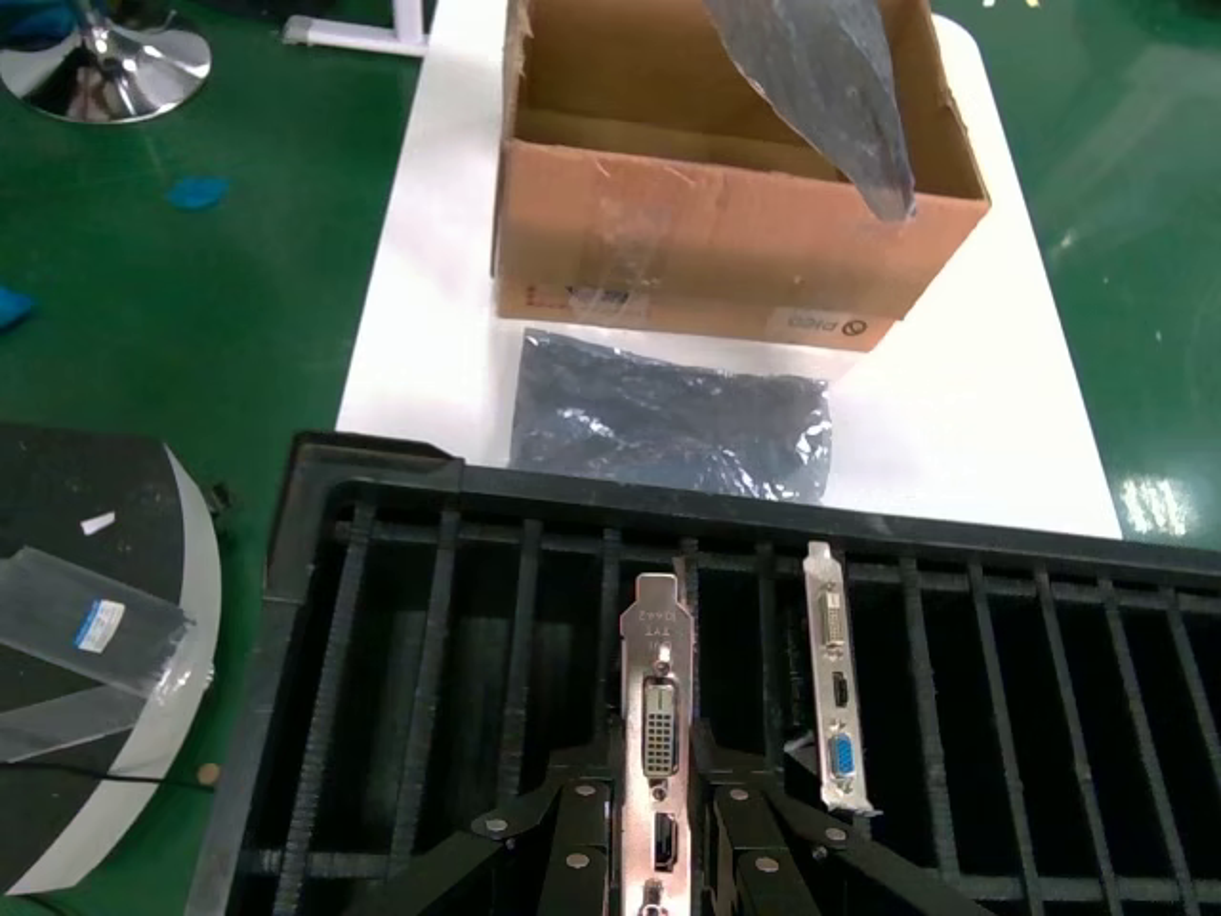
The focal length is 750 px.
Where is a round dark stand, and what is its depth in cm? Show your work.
Pixel: (86, 491)
Edges: (110, 434), (110, 850)
Apparent size = 850 − 434 = 416 px
Actual size ≈ 46.4 cm
Depth = focal length × actual size / apparent size = 750 × 46.4 / 416 = 83.7 cm
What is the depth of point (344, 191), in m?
1.458
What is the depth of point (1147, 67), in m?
2.297
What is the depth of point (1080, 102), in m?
2.148
